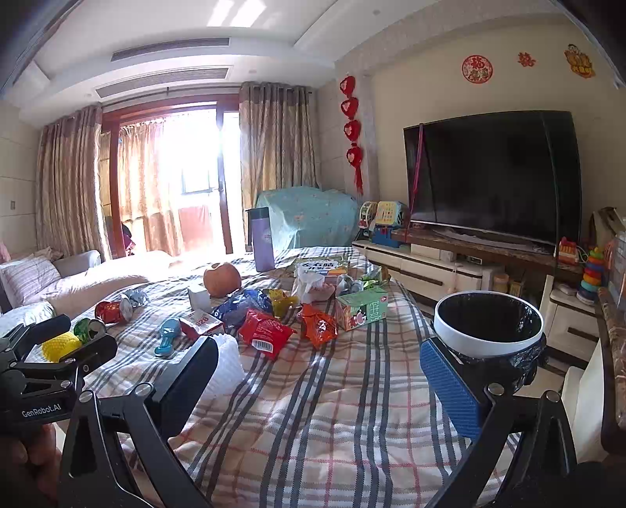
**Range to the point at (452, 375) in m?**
0.07 metres

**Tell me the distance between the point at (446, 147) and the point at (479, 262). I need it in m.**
0.74 metres

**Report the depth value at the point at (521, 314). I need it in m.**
0.32 metres

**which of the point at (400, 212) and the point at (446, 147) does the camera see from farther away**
the point at (400, 212)

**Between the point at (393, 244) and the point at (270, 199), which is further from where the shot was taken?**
the point at (270, 199)

